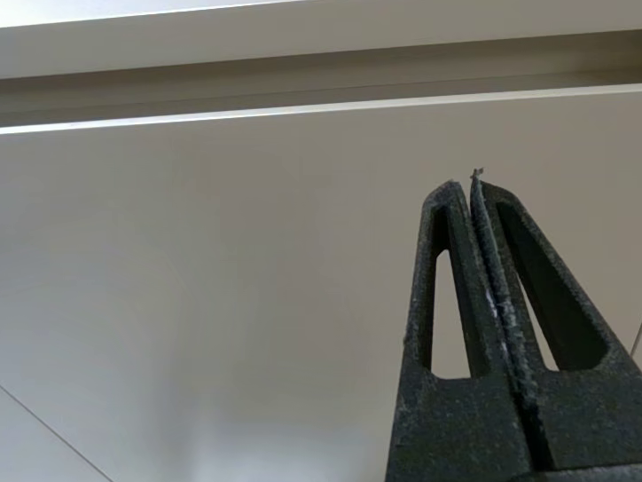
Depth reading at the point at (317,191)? 25.2 centimeters
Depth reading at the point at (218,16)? 21.0 centimeters
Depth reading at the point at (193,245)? 28.1 centimeters
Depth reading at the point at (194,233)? 27.5 centimeters
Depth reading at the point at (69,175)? 25.7 centimeters
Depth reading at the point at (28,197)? 26.9 centimeters
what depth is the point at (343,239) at 27.2 centimeters
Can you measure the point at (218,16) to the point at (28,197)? 12.5 centimeters
